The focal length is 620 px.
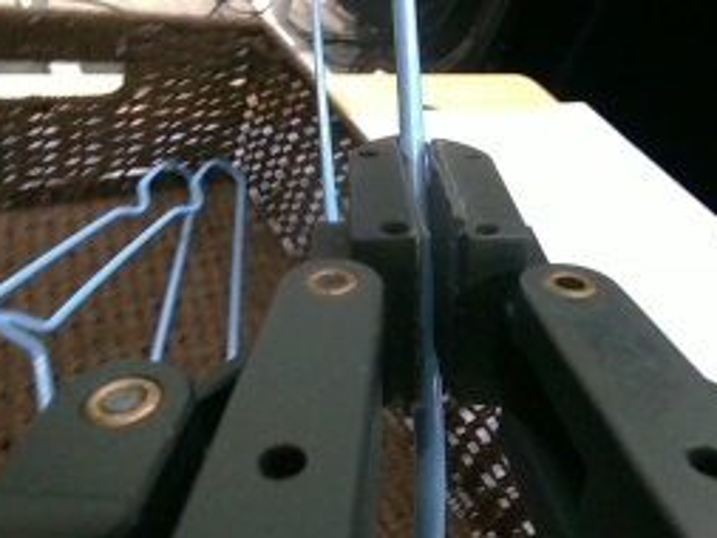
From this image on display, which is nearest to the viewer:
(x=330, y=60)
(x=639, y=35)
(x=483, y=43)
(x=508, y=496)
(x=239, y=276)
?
(x=508, y=496)

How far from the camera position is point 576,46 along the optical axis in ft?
4.825

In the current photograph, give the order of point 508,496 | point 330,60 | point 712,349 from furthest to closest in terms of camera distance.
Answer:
1. point 330,60
2. point 712,349
3. point 508,496

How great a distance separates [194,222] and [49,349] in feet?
0.411

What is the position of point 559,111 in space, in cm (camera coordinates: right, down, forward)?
(25.1, -19.7, 75.3)

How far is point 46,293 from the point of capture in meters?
0.330

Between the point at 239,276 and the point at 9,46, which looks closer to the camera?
the point at 9,46

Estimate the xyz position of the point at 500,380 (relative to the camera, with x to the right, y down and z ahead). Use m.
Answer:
(0.021, 0.017, 0.092)

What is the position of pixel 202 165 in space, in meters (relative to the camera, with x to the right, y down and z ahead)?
(-0.109, -0.073, 0.435)

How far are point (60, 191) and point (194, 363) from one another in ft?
0.486

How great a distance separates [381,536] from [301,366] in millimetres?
261

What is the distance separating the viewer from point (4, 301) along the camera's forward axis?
0.319 meters

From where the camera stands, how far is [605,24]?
1.399 metres

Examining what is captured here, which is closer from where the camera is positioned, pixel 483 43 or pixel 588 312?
pixel 588 312

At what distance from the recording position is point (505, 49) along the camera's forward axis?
65.16 inches

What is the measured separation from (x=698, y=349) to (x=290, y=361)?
522mm

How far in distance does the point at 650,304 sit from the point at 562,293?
497 millimetres

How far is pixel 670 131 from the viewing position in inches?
50.80

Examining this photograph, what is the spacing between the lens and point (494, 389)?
0.094m

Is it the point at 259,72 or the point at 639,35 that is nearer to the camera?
the point at 259,72

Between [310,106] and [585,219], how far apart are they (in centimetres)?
33.9

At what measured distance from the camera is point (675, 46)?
1.264 m

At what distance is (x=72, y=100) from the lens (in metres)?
0.352
